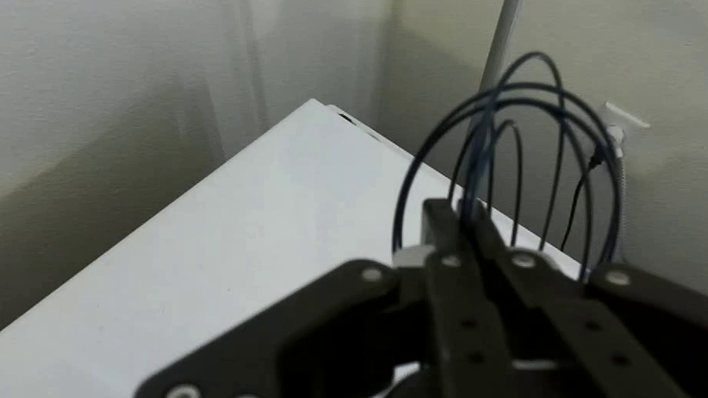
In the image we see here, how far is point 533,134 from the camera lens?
0.97 metres

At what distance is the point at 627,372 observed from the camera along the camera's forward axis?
8.6 centimetres

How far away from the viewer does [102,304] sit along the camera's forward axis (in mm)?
455

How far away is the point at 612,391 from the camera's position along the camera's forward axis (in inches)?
3.21

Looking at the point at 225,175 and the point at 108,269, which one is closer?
the point at 108,269

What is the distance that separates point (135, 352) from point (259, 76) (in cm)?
51.3

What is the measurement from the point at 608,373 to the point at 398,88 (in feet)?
3.62

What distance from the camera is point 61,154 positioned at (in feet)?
2.14

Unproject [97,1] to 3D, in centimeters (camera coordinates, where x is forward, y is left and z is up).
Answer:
(57.2, 26.2, 20.3)

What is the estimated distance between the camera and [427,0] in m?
0.96

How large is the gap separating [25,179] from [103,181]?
103mm

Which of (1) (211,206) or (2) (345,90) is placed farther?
(2) (345,90)

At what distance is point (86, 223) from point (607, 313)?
2.490 feet

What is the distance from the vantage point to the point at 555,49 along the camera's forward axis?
2.742 feet

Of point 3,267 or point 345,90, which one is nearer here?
point 3,267

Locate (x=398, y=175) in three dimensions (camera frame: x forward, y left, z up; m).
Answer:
(0.539, -0.042, 0.022)

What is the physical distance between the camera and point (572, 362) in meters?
0.09

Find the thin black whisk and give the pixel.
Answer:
(478,156)
